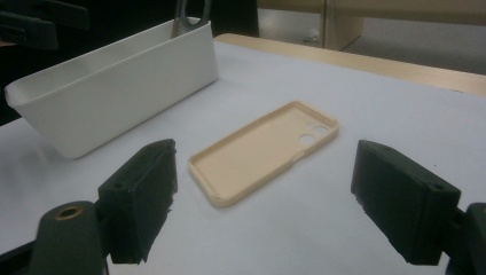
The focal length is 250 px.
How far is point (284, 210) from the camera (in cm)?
22.5
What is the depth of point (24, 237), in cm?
24.9
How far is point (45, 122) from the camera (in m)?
0.28
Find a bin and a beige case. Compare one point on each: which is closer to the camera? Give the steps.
Bin: pixel (114, 97), depth ≈ 32.3 cm
Beige case: pixel (264, 149), depth ≈ 28.6 cm
Depths: 28.6 < 32.3
Closer to the camera: beige case
